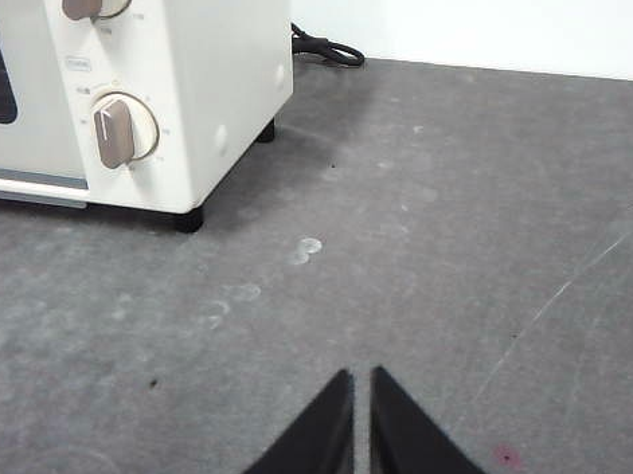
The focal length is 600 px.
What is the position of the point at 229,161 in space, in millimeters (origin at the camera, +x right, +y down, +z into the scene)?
(-56, -48, 393)

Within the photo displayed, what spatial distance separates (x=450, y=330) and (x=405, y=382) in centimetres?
4.5

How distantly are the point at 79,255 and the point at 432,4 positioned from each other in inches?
18.41

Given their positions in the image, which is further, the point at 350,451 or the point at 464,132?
the point at 464,132

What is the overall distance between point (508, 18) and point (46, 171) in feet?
1.617

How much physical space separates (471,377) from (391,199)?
6.78 inches

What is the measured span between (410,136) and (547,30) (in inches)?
9.59

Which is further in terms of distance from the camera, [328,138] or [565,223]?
[328,138]

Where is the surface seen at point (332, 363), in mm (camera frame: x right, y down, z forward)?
(8, 61, 290)

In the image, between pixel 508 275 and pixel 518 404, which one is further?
pixel 508 275

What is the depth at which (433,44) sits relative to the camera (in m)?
0.673

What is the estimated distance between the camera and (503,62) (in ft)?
2.183

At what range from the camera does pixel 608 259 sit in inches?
14.22

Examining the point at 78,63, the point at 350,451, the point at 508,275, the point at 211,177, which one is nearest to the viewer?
the point at 350,451

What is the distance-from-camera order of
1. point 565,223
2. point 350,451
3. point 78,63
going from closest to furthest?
point 350,451 → point 78,63 → point 565,223

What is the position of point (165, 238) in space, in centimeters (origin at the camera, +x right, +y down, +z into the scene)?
(-9.2, 0.1, 38.2)

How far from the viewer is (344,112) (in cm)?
56.1

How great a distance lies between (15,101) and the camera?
1.135 feet

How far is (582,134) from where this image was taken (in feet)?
1.707

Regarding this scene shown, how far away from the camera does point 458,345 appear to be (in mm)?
299

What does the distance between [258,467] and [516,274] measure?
0.962ft

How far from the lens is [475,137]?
0.516m

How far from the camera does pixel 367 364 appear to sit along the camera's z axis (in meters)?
0.290
